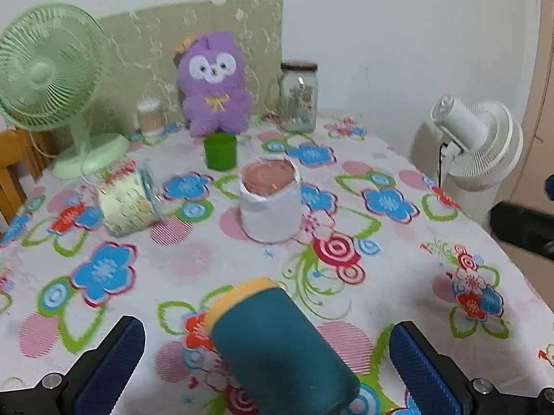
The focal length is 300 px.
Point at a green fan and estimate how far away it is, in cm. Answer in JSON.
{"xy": [47, 69], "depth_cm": 29.5}
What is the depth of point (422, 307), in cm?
25.1
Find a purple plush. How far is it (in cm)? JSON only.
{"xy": [210, 71], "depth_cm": 49.7}
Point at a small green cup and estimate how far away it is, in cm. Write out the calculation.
Pixel: (220, 147)
Edge pixels: (205, 151), (236, 151)
Size in the image = 236 - 205 = 31 px
True size ≈ 4.7 cm
Distance = focal length · true size / size in the image = 300 · 4.7 / 31 = 45.5 cm
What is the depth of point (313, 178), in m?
0.428
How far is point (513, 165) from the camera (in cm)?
53.8
